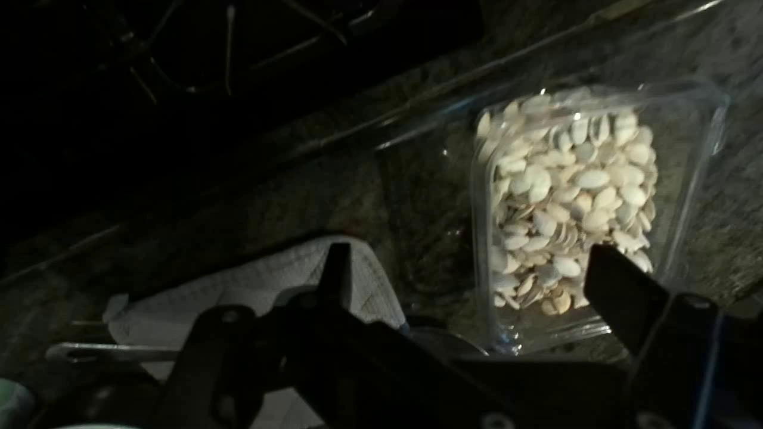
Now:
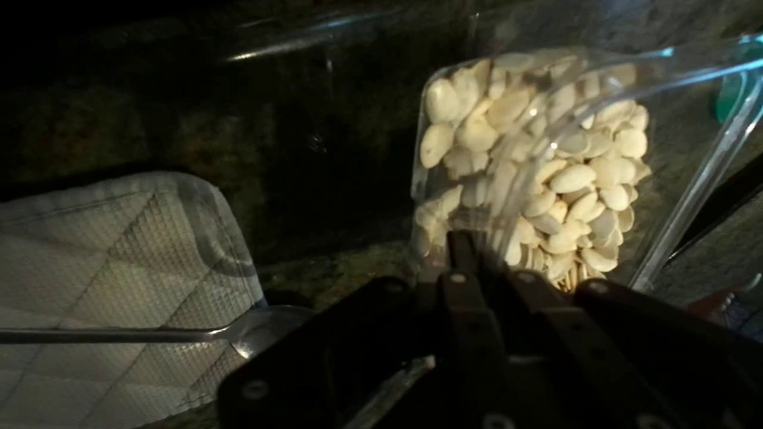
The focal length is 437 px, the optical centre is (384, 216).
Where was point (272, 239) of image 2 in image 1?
[408, 275]
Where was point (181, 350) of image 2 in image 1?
hidden
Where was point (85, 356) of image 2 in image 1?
hidden
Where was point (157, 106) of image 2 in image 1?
[323, 193]
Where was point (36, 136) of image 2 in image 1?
[254, 223]
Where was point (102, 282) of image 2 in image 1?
hidden
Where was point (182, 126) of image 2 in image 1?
[340, 203]
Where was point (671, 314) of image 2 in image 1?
on the gripper
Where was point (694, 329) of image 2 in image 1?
on the gripper
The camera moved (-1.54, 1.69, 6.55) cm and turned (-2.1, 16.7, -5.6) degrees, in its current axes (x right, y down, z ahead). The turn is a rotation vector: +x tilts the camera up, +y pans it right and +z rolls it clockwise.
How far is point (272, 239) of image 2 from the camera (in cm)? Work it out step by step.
Same point in image 1: (408, 275)
Lens distortion: small
Without the rotation = (408, 275) rotated by (2.1, -16.7, 5.6) degrees = (274, 256)
Disparity in y = 256 - 239 = 17 px
Pixels from centre = 256 - 216 = 40 px
Depth = (focal length * move down - pixels from centre * move ahead) / disparity = (437 * 1.69 - 40 * 6.55) / 17 = (738.53 - 262) / 17 = 476.53 / 17 = 28.0 cm
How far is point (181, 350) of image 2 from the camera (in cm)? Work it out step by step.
Same point in image 1: hidden, so can't triangulate
Depth by eye: about 29.1 cm
